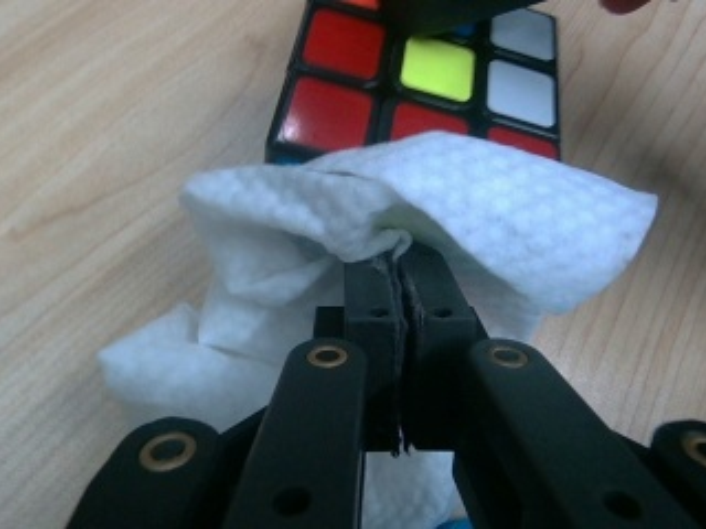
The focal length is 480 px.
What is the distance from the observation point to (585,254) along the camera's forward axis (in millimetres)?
86

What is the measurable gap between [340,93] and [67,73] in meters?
0.10

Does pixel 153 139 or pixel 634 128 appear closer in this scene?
pixel 153 139

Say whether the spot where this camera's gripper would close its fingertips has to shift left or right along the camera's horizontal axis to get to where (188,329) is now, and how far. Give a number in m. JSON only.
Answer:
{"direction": "left", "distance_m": 0.044}

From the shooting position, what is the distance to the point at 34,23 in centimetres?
14.6

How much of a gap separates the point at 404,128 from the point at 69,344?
0.308 feet

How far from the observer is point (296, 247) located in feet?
0.31

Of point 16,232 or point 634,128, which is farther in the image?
point 634,128

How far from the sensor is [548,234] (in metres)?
0.08

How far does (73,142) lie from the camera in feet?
0.44

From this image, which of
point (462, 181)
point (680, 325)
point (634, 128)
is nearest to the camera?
point (462, 181)

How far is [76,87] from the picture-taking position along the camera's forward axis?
0.14m

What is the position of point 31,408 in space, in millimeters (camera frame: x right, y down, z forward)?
(-74, 33, 108)

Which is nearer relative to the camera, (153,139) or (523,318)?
(523,318)

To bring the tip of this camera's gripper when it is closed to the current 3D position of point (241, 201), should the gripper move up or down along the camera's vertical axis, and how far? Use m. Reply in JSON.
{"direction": "up", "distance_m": 0.019}

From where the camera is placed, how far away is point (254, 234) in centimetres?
9.4

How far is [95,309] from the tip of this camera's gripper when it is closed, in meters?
0.07

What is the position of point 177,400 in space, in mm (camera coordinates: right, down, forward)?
(-35, 27, 95)

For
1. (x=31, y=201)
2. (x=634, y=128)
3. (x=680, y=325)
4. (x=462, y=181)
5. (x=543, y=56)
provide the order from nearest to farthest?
(x=462, y=181)
(x=543, y=56)
(x=31, y=201)
(x=680, y=325)
(x=634, y=128)

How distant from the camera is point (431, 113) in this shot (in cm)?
9.6

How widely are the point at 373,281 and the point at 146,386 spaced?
0.05m

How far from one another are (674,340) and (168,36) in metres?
0.19

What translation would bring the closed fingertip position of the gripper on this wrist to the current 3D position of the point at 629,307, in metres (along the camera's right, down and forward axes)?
(0.081, 0.006, 0.040)

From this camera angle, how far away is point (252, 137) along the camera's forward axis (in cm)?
14.8

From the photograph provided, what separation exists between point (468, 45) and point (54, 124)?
11.6cm

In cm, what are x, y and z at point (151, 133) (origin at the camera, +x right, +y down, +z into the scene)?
(-6.0, -3.9, 14.1)
